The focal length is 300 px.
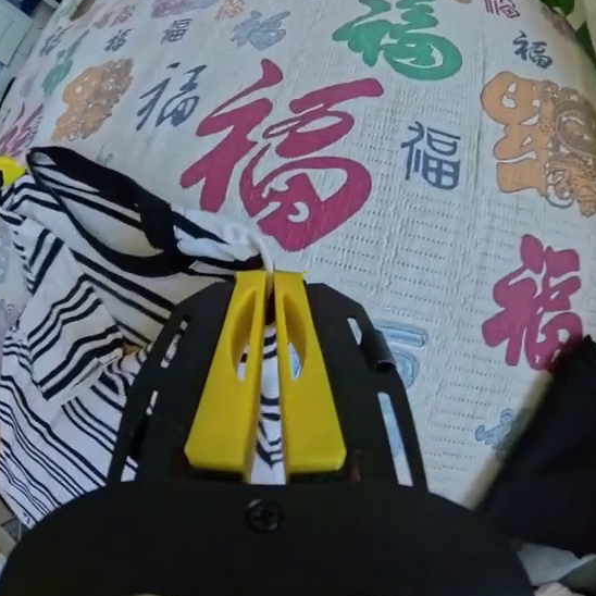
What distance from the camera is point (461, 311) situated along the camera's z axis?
0.22m

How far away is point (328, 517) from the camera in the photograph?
0.05 meters

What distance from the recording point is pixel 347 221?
0.789 feet

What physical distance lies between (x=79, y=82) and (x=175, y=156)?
0.32 m

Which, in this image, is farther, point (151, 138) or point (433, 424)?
point (151, 138)

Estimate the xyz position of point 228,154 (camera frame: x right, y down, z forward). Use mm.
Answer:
(-65, -137, 268)

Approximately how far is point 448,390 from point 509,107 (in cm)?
26.2

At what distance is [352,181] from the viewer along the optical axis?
24.1cm

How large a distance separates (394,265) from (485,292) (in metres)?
0.08

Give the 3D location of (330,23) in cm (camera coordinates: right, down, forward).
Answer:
(4.3, -30.2, 25.6)

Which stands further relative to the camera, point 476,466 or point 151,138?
point 151,138

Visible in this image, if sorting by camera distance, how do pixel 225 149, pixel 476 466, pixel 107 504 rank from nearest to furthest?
pixel 107 504
pixel 476 466
pixel 225 149

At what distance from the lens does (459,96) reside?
22.6cm

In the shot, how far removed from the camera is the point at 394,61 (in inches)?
9.41

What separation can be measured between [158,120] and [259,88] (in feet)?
0.41

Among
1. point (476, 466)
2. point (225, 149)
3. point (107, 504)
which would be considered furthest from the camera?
point (225, 149)

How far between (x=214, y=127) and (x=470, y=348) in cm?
30.9

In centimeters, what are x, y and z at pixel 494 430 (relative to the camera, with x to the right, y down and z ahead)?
(15.9, 10.7, 20.7)

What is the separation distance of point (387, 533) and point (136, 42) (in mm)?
573

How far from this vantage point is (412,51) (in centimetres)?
23.6

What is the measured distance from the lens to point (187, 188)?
0.28 metres

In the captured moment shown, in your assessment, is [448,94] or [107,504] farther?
[448,94]

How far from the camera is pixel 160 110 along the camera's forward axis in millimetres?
293
